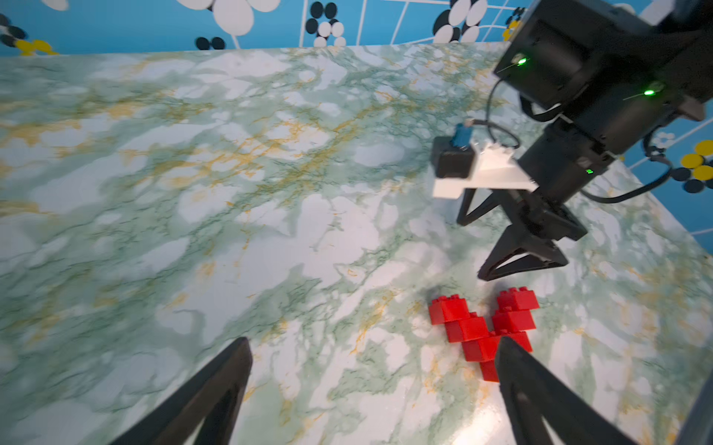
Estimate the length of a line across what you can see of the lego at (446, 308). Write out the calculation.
True size ~ 4.1 cm
Opposite edges: (429, 312), (466, 305)
Apparent size = sqrt((466 - 429)**2 + (312 - 305)**2) = 38 px
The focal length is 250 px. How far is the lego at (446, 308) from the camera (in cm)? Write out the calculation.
Depth = focal length * true size / apparent size = 250 * 4.1 / 38 = 27.0 cm
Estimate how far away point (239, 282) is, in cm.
25.5
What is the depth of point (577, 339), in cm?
32.1
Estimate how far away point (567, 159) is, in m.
0.214
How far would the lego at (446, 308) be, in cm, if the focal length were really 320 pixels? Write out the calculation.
Depth = focal length * true size / apparent size = 320 * 4.1 / 38 = 34.5 cm
